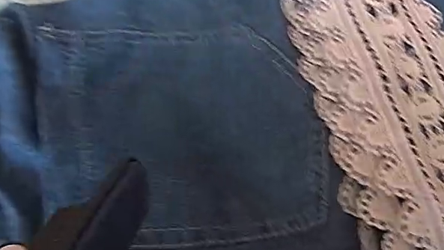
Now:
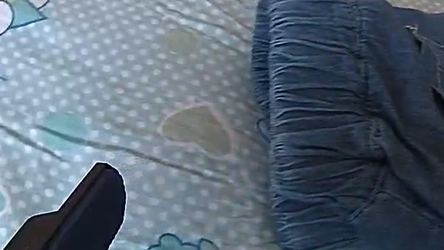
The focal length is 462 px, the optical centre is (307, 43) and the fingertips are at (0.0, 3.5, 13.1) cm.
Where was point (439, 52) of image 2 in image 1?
[89, 43]
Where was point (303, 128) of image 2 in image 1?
out of view
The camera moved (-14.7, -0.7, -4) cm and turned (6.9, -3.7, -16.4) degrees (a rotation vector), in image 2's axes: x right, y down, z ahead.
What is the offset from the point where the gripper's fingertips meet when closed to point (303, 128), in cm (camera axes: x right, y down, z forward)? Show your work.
Same point in image 1: out of view, so can't triangulate
Depth by eye ≈ 16.0 cm
Right of the camera = (x − centre x) × depth ÷ focal length = (303 − 307) × 16.0 ÷ 462 = -0.1 cm
Down from the camera = (y − centre y) × depth ÷ focal length = (128 − 43) × 16.0 ÷ 462 = 2.9 cm
Offset = (right, down, depth) − fingertips = (-0.1, 2.9, 16.0) − (0.0, 3.5, 13.1) = (-0.1, -0.6, 2.9) cm
Between the fingers? no
